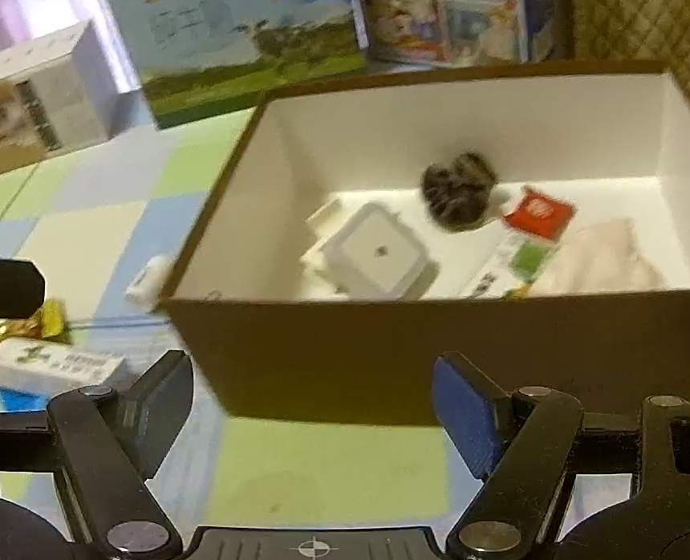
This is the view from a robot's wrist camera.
Q: Work out how far point x=675, y=413 is from the camera's viewpoint.
A: 0.083 m
B: 0.170 m
C: 0.040 m
D: 0.348 m
A: A
Q: I need to know which of point x=411, y=148 and point x=199, y=256 is farther from the camera.
A: point x=199, y=256
B: point x=411, y=148
A: B
Q: Point x=586, y=192 vs point x=266, y=458, which is nearer the lens?
A: point x=586, y=192
B: point x=266, y=458
A: B
Q: distance from camera to point x=655, y=76?
A: 0.685 m
B: 0.415 m
A: B
